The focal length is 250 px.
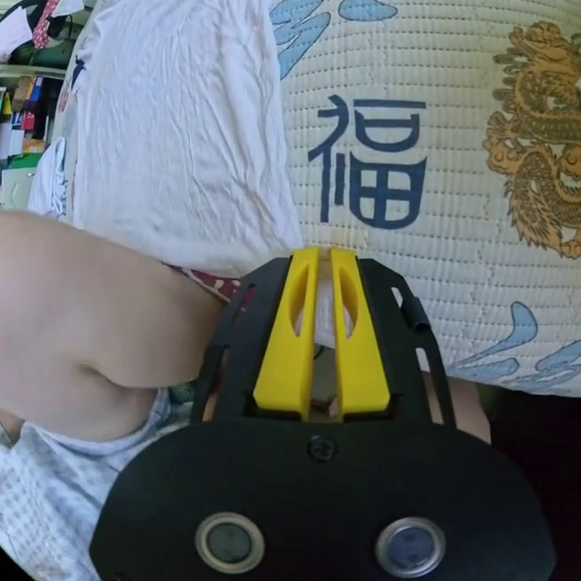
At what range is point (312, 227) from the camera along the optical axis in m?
0.182

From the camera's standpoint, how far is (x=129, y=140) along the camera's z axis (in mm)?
267

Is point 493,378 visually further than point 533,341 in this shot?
Yes

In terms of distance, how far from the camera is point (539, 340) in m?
0.126

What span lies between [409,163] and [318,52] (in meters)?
0.114

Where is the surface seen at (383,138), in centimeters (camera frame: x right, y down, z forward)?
(5.9, -10.0, 13.6)

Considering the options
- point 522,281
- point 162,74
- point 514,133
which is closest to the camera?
point 514,133

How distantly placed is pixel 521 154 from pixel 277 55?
0.200 meters

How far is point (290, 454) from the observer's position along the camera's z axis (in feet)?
0.160

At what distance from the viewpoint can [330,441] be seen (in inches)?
1.97

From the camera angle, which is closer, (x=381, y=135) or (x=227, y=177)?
(x=381, y=135)

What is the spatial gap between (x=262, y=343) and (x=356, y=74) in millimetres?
179

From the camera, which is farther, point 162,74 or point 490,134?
point 162,74

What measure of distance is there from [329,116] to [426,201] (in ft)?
0.301

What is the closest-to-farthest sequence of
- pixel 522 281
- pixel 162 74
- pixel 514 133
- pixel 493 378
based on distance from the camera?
pixel 514 133, pixel 522 281, pixel 493 378, pixel 162 74

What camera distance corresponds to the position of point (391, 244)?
0.157 meters

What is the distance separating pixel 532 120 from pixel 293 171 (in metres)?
0.178

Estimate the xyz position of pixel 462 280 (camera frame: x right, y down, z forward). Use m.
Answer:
(0.115, -0.004, 0.141)

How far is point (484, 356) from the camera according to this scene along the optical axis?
15.9cm

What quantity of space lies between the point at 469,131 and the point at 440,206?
5.5cm

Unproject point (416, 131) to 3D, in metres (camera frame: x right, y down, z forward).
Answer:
(0.079, -0.101, 0.124)

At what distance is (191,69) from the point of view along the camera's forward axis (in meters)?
0.188

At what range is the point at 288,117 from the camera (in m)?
0.161
